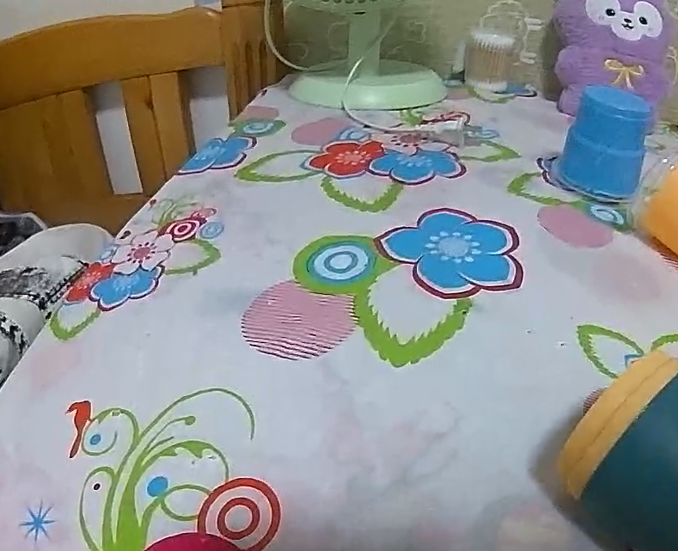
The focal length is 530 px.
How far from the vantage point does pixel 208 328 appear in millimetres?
255

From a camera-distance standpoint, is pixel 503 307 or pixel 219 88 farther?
pixel 219 88

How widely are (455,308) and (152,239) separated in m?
0.196

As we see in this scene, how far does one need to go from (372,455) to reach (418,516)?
3.1 cm

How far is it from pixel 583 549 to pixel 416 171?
0.984 feet

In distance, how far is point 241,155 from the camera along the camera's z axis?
1.435 ft

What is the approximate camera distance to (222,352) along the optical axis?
9.47 inches

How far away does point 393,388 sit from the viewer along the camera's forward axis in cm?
21.8

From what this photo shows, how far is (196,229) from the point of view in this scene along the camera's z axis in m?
0.334

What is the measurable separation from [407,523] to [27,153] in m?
0.874

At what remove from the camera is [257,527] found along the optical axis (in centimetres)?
16.7

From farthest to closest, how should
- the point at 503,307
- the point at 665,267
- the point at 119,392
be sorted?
the point at 665,267 > the point at 503,307 > the point at 119,392

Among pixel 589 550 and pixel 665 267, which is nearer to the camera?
pixel 589 550

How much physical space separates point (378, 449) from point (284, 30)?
61.7 cm

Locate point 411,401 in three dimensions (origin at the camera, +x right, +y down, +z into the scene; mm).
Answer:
(30, 52, 212)

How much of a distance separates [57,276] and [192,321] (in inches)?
12.93

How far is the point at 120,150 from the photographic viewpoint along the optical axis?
0.782 meters

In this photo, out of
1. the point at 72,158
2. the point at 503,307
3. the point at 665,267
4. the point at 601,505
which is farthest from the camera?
the point at 72,158

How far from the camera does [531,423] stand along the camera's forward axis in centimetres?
20.0

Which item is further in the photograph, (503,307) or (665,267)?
(665,267)

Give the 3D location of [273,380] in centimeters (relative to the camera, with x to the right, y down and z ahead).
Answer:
(-2.9, 4.4, 22.5)

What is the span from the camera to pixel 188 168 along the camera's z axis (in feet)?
1.390

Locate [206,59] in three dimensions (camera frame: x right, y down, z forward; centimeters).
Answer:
(-17.8, -29.6, 65.2)
